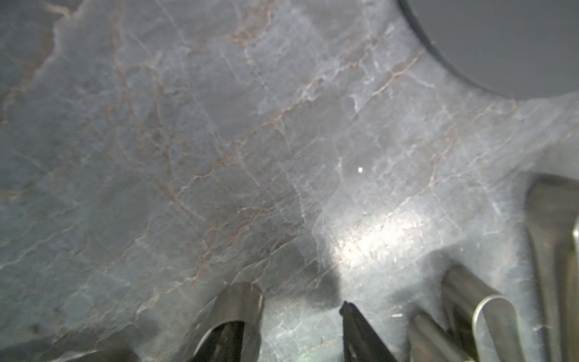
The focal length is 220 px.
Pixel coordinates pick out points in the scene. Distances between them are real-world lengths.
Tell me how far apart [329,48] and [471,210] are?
0.287 ft

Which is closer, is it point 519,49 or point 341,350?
point 519,49

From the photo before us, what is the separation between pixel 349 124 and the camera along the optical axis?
82 mm

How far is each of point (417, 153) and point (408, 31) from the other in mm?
41

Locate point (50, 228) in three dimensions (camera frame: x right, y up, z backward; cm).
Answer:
(-8.5, -1.6, -7.9)

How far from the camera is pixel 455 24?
77 millimetres

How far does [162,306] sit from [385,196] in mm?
102

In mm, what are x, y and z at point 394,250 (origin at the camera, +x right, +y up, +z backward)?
(46, -29, -96)

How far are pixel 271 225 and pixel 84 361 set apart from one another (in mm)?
93

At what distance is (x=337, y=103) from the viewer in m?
0.080

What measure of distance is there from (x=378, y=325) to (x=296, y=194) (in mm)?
75

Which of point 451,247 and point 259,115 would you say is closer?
point 259,115

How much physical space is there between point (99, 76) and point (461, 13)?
0.121 meters

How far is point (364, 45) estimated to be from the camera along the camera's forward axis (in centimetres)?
7.7

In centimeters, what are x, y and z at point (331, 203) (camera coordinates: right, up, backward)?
(1.7, -0.9, -8.8)

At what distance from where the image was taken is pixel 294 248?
3.57 inches

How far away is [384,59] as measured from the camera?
0.258 ft

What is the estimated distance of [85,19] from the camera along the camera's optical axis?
0.221ft

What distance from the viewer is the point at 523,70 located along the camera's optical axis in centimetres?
8.3

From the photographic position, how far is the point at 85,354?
0.298 ft

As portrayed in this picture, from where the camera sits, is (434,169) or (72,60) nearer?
(72,60)
